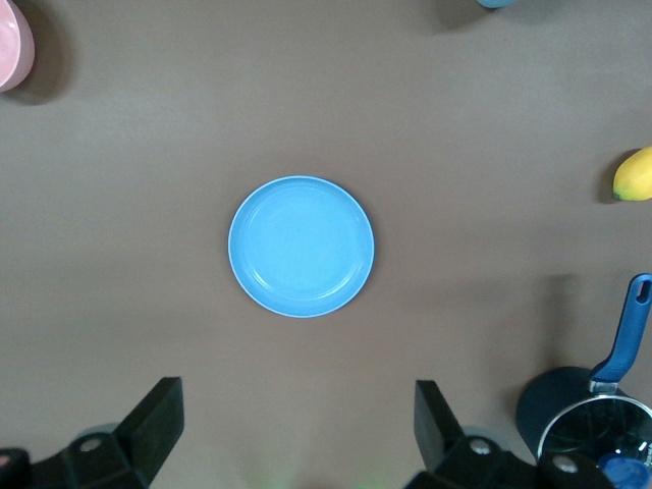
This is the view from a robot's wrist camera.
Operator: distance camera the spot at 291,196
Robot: Approximately 0.540 m
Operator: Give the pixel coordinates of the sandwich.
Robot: I can't spot any sandwich.
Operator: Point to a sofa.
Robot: I don't see a sofa.
